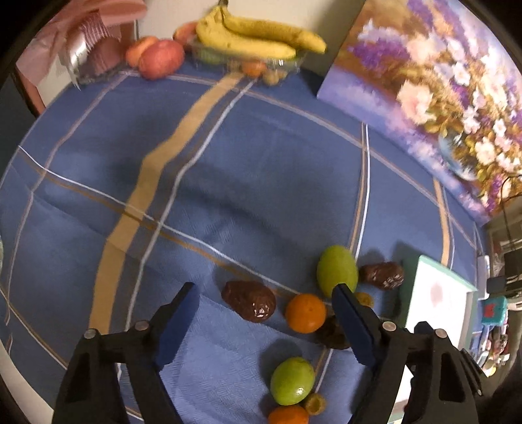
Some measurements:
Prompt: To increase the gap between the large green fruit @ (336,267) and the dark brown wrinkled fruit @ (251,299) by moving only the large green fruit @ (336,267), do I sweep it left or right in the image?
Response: right

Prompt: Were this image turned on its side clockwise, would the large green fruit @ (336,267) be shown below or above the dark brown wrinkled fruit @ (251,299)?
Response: below

